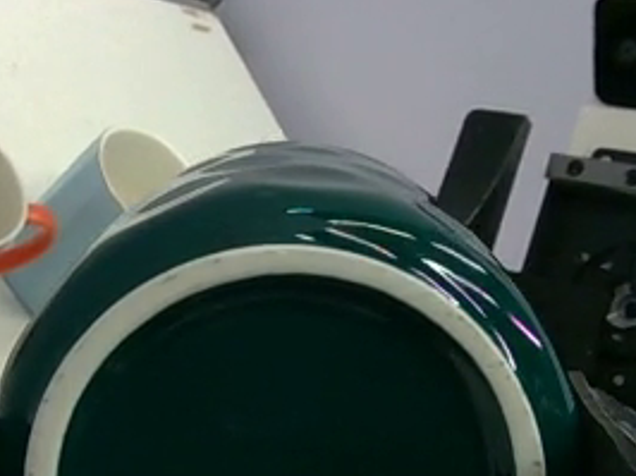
Which is farther out, pixel 312,171 or pixel 584,125?
Answer: The farther one is pixel 584,125.
Which is farther out, pixel 259,261 or pixel 462,202?
Answer: The farther one is pixel 462,202.
Which is farther out, pixel 328,34 or pixel 472,297?
Answer: The farther one is pixel 328,34.
How far does the camera sit from pixel 608,53, in millimeters?
Answer: It's roughly 315 millimetres from the lens.
How far are pixel 608,53 and pixel 312,171 from each other, in millimeters?
Answer: I'd say 213 millimetres.
Say how far pixel 259,261 is from pixel 472,297. (Unit: millimeters)
Answer: About 27 millimetres, straight-line.
